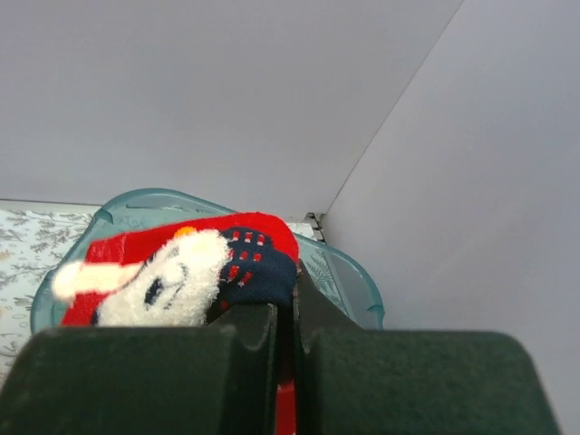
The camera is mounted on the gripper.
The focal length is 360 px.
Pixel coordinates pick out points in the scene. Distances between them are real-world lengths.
| direct distance point (312, 188)–point (24, 285) | 0.430 m. |
| distance from point (483, 216) to point (60, 90) | 0.498 m. |
| point-to-point distance point (538, 305)–point (560, 93) | 0.202 m. |
| lens-to-point (24, 285) distance | 0.394 m. |
| point (312, 188) or point (100, 340) farther away | Point (312, 188). |
| depth reading for point (483, 216) | 0.394 m. |
